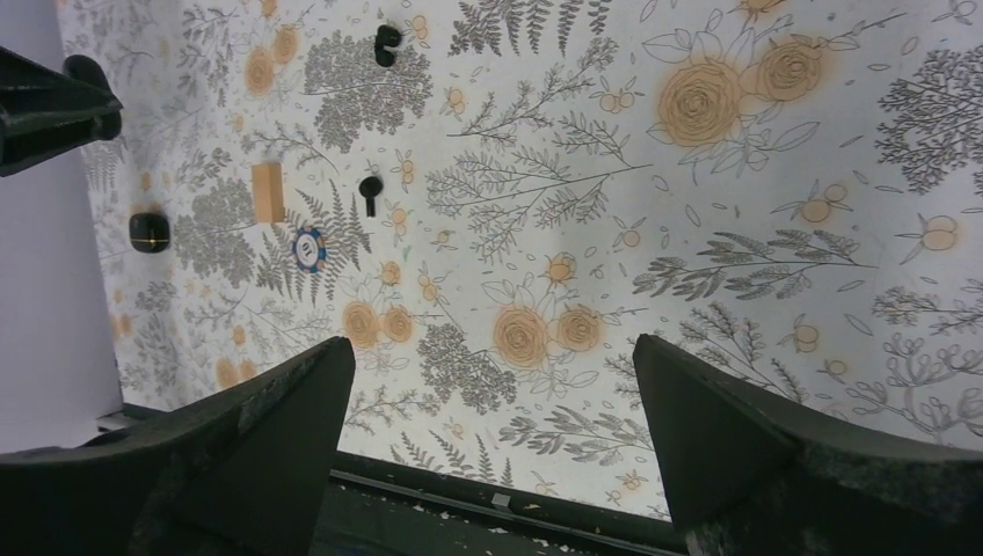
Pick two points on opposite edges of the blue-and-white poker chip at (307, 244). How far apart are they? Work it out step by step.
Real size ≈ 3.9 cm
Edge pixels: (301, 229), (318, 270)
Size in the image = √((318 − 301)² + (270 − 229)²) = 44 px
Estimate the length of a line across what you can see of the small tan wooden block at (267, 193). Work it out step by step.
Real size ≈ 4.9 cm
Edge pixels: (265, 163), (270, 221)
Size in the image = √((270 − 265)² + (221 − 163)²) = 58 px
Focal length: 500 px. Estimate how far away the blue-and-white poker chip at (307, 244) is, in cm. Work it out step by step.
Distance from the camera = focal length × real size / size in the image = 500 × 3.9 / 44 = 44.3 cm
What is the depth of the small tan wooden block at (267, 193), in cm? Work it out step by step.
Distance from the camera = focal length × real size / size in the image = 500 × 4.9 / 58 = 42.2 cm
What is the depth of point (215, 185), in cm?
48.7
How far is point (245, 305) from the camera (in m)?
0.487
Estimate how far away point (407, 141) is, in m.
0.357
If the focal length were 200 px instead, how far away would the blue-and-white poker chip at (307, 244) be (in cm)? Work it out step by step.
Distance from the camera = focal length × real size / size in the image = 200 × 3.9 / 44 = 17.7 cm
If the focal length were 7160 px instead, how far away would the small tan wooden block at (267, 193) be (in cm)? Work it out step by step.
Distance from the camera = focal length × real size / size in the image = 7160 × 4.9 / 58 = 604.9 cm
